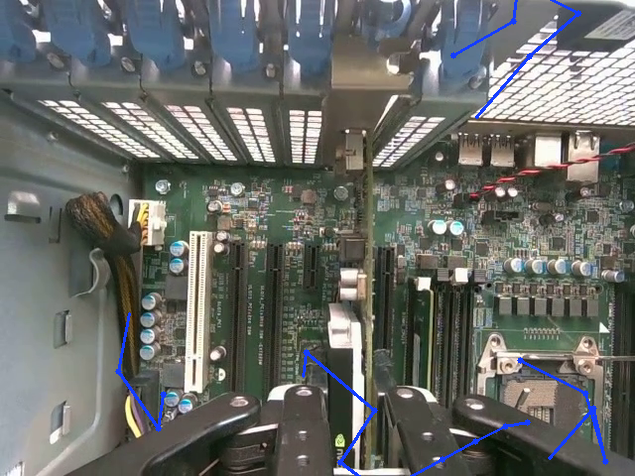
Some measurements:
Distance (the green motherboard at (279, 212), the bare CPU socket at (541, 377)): 18.0 cm
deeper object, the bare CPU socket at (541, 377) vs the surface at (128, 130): The bare CPU socket at (541, 377)
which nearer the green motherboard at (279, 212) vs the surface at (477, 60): The surface at (477, 60)
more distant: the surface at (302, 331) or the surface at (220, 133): The surface at (302, 331)
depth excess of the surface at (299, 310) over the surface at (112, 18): 11.6 cm
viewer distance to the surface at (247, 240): 22.1 cm
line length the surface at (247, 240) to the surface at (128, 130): 8.7 cm
